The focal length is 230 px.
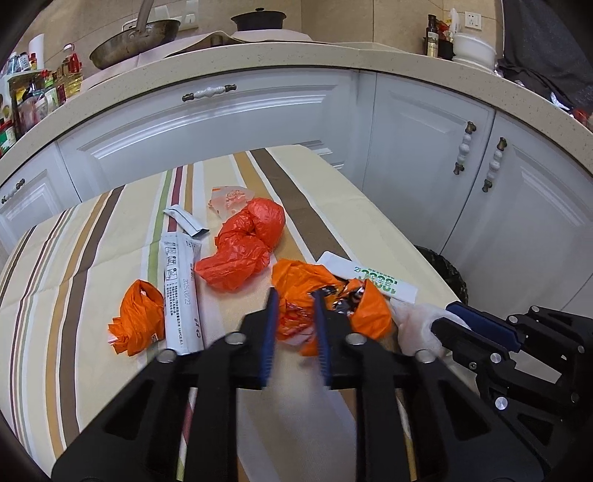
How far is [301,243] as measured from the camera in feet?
0.72

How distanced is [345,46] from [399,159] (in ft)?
1.63

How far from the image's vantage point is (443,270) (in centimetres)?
48.6

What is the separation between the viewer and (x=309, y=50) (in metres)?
0.41

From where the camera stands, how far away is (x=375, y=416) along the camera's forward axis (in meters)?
0.04

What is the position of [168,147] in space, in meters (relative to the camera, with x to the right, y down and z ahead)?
(-0.294, -0.211, 0.430)

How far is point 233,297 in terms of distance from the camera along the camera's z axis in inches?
6.94

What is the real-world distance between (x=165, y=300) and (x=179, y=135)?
1.419 feet

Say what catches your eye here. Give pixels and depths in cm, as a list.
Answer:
- red plastic bag (245, 248): 16.9 cm
- long white printed packet (182, 293): 14.5 cm
- smaller orange bag (139, 317): 12.3 cm
- orange plastic bag (365, 310): 12.5 cm

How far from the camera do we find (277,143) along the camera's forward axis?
0.56 m

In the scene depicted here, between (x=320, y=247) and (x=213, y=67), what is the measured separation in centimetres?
43.4

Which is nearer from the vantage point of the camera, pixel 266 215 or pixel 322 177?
pixel 266 215

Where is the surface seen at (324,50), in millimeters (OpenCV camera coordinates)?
(67, -463, 417)

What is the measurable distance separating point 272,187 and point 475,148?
16.00 inches

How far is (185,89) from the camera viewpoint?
36.4 centimetres

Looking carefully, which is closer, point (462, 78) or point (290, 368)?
point (290, 368)

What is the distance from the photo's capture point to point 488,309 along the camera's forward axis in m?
0.39

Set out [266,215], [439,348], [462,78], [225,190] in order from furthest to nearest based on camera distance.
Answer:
[462,78], [225,190], [266,215], [439,348]
